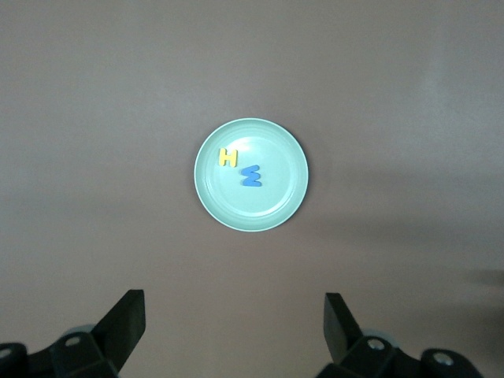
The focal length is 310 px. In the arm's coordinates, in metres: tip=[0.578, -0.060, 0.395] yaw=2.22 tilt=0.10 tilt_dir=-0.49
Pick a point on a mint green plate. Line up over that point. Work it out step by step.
Mint green plate: at (254, 194)
Going straight down, the gripper lands at: (269, 197)
Offset right in the picture ≈ -0.027 m
Offset up in the picture ≈ 0.006 m
Picture right, in the arm's axes = (cos(yaw), sin(yaw)) = (cos(2.22), sin(2.22)) = (-0.605, 0.797)
Picture up, in the arm's axes = (-sin(yaw), cos(yaw)) = (-0.797, -0.605)
Move = offset right × picture right + offset up × picture up = -0.027 × (-0.605, 0.797) + 0.006 × (-0.797, -0.605) = (0.012, -0.025) m
New position = tip + move = (0.578, -0.060) + (0.012, -0.025) = (0.590, -0.085) m
Distance to move = √(0.012² + (-0.025)²) = 0.028 m
Lined up before moving (within 0.02 m)? 0.028 ≥ 0.02, so no
